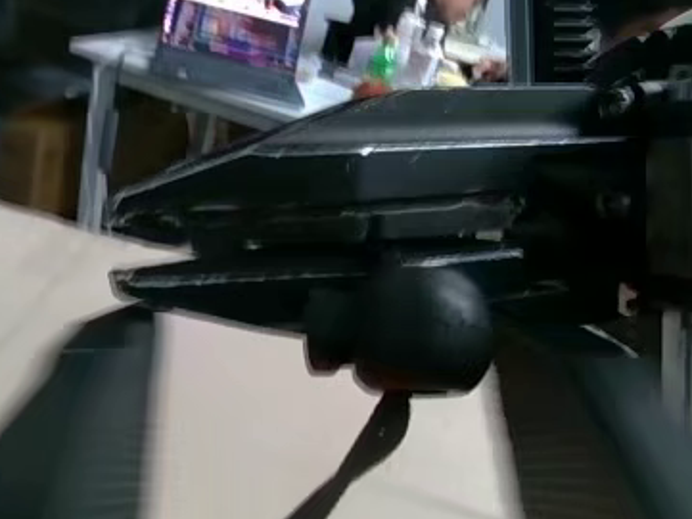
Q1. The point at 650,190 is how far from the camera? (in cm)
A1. approx. 11.8 cm

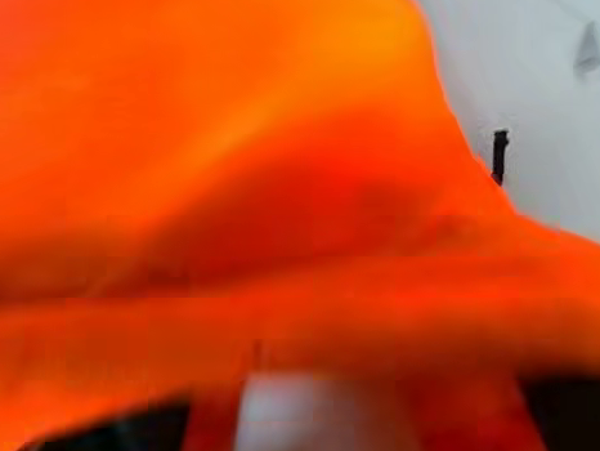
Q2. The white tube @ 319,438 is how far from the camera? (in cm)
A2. approx. 8.1 cm

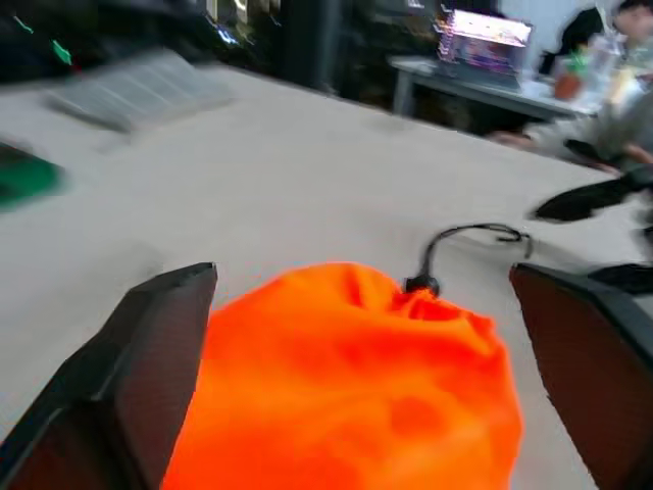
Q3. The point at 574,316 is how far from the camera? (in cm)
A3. approx. 7.8 cm

